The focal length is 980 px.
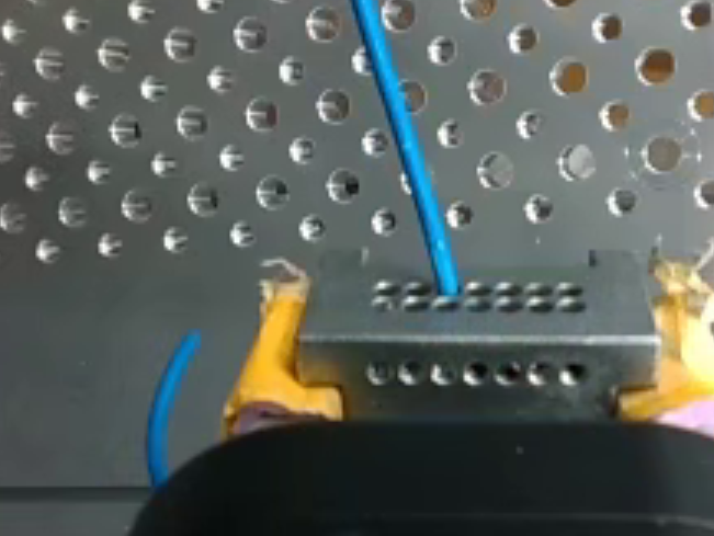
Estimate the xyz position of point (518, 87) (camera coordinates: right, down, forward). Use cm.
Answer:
(3.8, -4.3, 23.1)

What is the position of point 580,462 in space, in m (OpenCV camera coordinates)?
(0.019, 0.016, 0.081)

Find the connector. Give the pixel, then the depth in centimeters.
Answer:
(472, 327), 11.4 centimeters

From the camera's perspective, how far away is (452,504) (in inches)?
3.10

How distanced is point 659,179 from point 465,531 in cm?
16.3

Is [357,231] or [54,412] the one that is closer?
[357,231]

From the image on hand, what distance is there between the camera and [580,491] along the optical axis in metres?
0.078

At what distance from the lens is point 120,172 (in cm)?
27.5

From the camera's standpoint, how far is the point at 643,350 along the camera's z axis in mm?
109

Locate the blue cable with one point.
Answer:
[386,67]

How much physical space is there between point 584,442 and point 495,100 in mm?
161

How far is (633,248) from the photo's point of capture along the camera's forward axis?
226 mm

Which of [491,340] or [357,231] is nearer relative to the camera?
[491,340]

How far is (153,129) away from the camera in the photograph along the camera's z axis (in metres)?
0.269

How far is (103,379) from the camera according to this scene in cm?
28.6

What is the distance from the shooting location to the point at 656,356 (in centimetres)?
10.9

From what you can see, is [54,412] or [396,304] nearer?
[396,304]

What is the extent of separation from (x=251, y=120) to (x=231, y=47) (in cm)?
1.9

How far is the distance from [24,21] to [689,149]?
18.0cm
